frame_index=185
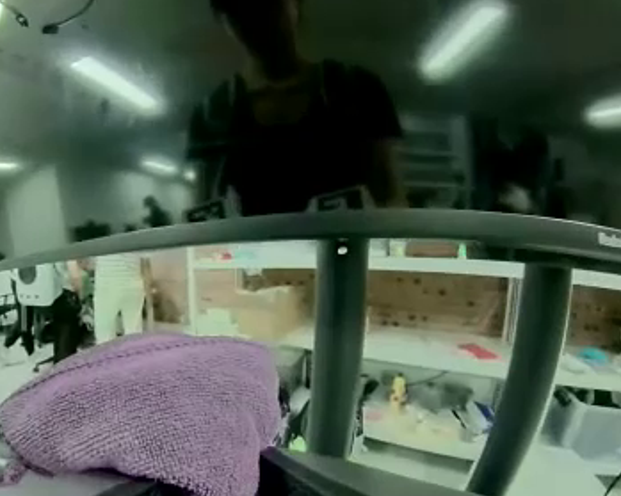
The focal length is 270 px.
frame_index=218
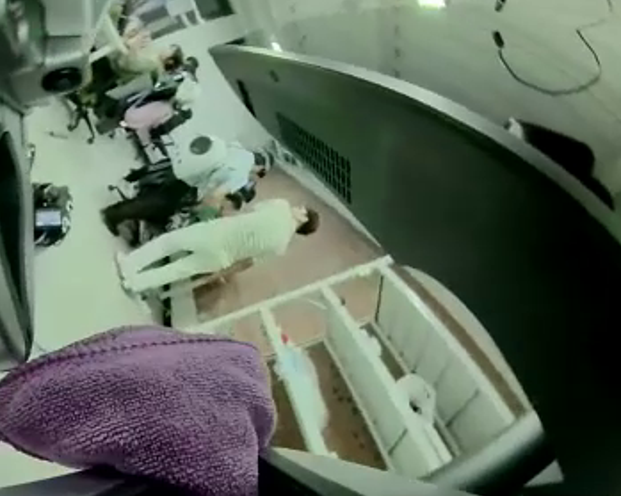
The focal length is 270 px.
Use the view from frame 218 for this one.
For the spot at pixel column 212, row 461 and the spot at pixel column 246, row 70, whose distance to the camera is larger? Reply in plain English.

It's the spot at pixel column 246, row 70.

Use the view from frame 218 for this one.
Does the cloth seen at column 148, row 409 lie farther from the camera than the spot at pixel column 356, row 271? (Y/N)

N

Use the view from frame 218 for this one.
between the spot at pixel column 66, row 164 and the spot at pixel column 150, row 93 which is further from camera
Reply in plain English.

The spot at pixel column 150, row 93 is deeper.

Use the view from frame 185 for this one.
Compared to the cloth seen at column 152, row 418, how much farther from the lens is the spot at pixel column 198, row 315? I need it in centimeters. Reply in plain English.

The gap is 164.3cm.

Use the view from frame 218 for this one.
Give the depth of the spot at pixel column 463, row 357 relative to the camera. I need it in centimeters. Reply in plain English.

Estimated at 131.4cm.

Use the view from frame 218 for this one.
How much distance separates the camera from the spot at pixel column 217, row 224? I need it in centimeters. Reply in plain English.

I'd say 205.0cm.

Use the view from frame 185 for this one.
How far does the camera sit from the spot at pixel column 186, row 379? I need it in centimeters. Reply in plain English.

7.2cm from the camera.

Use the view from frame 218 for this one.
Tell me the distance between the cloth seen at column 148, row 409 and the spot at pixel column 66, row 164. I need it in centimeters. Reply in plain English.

The distance is about 243.1cm.

